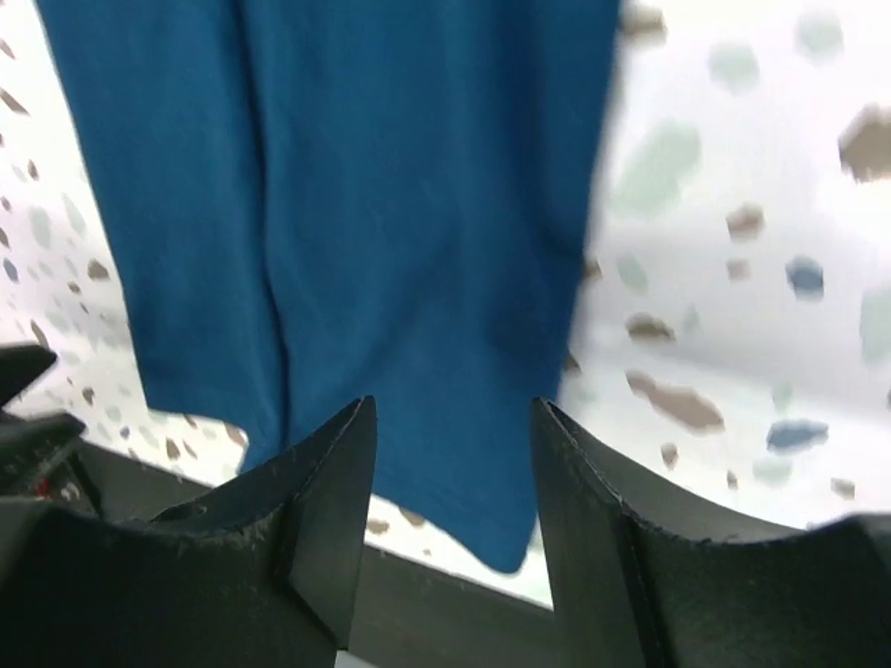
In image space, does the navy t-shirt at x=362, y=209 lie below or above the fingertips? In the 2D image, the navy t-shirt at x=362, y=209 is above the fingertips.
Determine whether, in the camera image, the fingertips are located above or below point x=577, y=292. In the camera image, the fingertips are below point x=577, y=292.
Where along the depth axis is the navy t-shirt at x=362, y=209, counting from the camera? 180 mm, roughly.
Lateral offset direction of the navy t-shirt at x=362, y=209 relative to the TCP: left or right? I'd say left.
